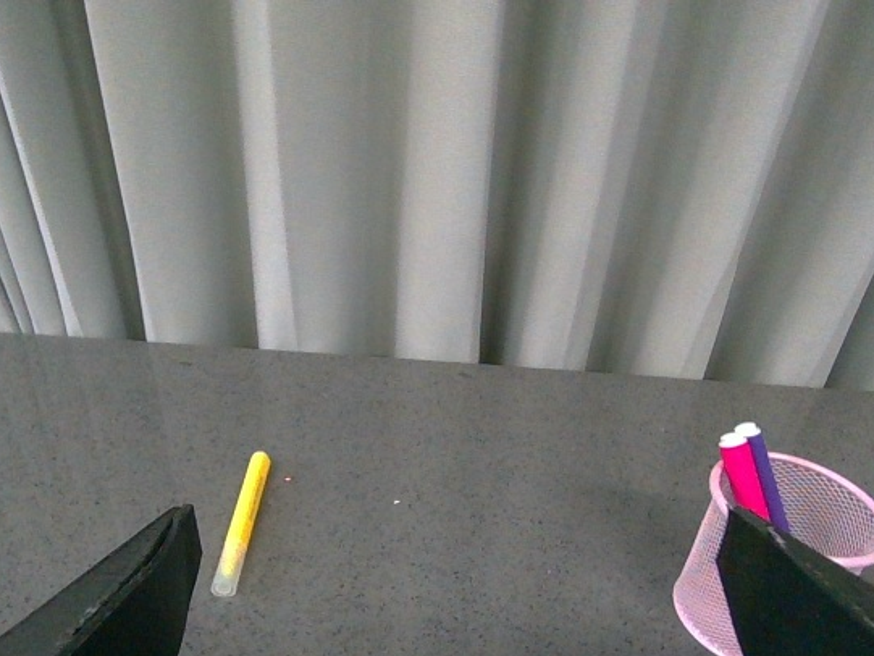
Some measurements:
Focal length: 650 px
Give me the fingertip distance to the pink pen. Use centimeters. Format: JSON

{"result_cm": 30.0}

